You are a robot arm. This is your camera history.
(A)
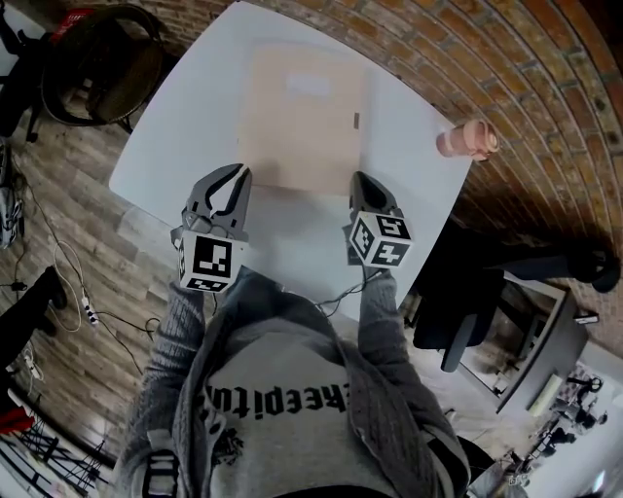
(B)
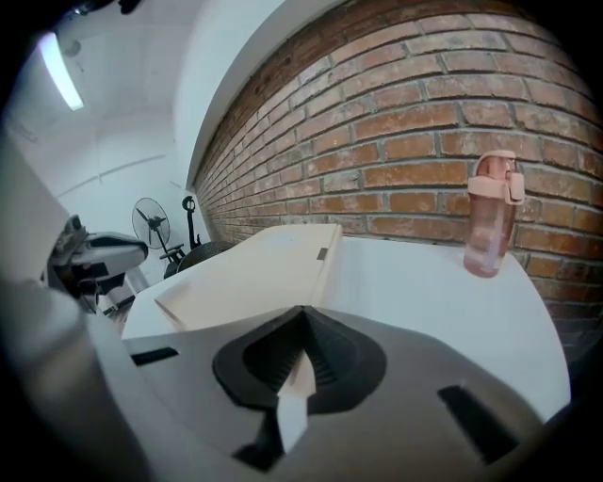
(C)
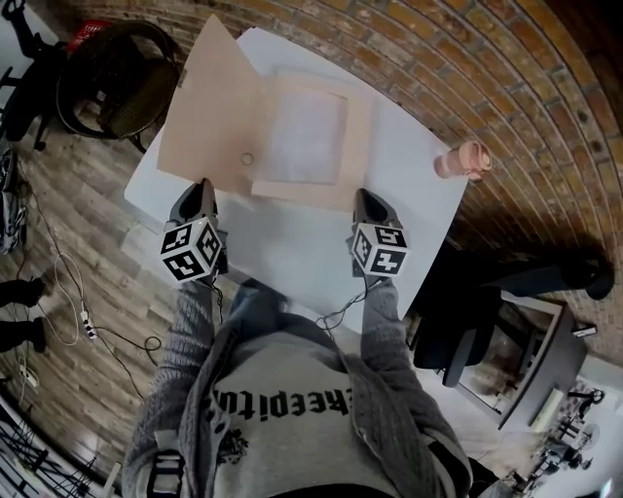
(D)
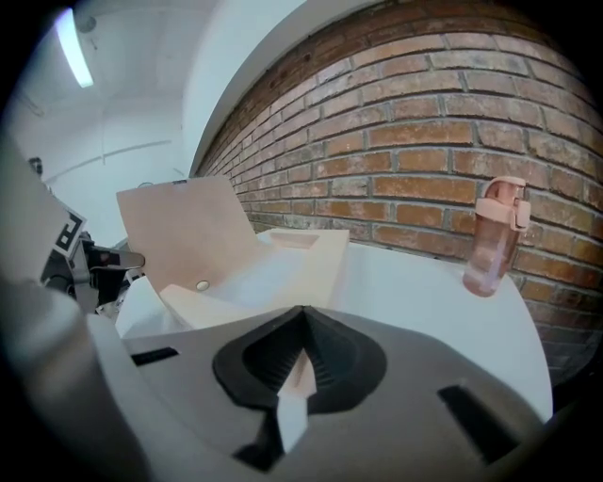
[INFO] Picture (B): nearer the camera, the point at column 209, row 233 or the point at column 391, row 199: the point at column 391, row 199
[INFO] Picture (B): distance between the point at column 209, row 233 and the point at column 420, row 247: 260.7cm
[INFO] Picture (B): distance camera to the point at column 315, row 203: 45.3cm
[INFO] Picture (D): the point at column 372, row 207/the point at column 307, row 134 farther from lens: the point at column 307, row 134
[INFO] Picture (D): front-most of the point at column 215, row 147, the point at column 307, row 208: the point at column 307, row 208
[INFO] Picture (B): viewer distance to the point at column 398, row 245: 30.3cm
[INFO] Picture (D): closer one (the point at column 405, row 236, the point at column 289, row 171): the point at column 405, row 236
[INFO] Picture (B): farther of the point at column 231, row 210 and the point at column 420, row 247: the point at column 231, row 210
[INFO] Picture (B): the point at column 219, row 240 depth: 171.9cm
